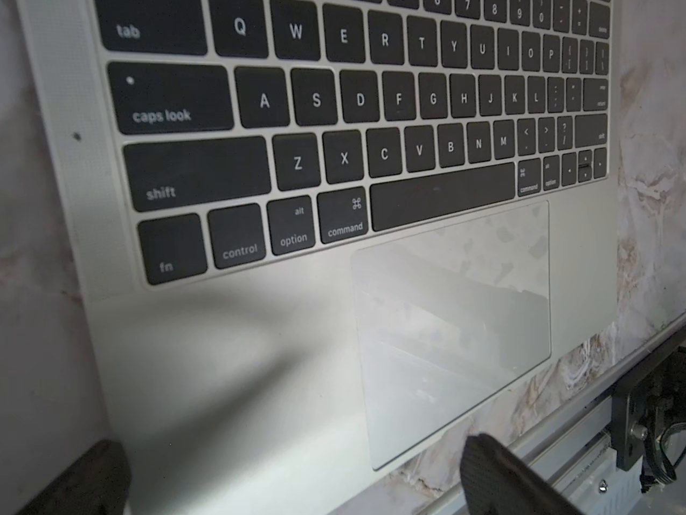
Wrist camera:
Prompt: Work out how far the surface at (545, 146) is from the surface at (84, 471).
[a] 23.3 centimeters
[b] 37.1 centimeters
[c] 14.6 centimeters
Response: [a]

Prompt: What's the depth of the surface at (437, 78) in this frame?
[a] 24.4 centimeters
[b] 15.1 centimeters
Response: [b]

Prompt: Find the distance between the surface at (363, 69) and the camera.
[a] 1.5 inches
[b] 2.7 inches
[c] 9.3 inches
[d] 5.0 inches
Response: [d]

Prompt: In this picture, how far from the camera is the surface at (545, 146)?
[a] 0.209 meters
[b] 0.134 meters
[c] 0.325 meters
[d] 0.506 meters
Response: [a]

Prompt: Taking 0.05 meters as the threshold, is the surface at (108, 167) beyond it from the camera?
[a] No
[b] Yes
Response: [b]

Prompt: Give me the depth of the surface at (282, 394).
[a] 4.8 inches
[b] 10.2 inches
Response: [a]

